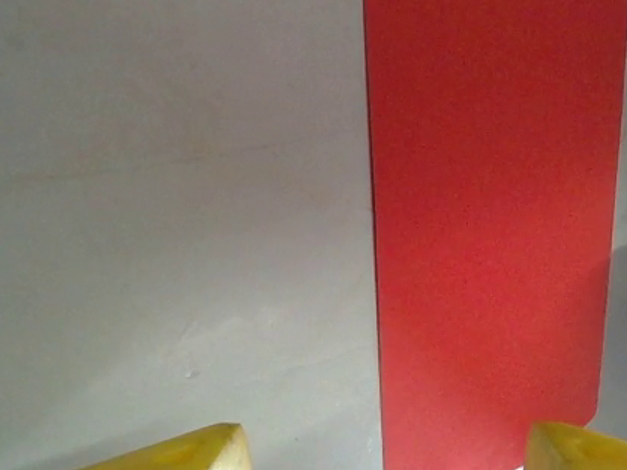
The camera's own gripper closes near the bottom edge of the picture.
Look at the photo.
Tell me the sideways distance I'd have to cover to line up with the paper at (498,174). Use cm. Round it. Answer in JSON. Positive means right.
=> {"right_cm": 3}
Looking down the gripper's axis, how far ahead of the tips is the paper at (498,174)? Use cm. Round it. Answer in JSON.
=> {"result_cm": 8}
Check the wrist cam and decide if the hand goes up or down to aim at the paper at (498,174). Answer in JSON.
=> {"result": "up"}
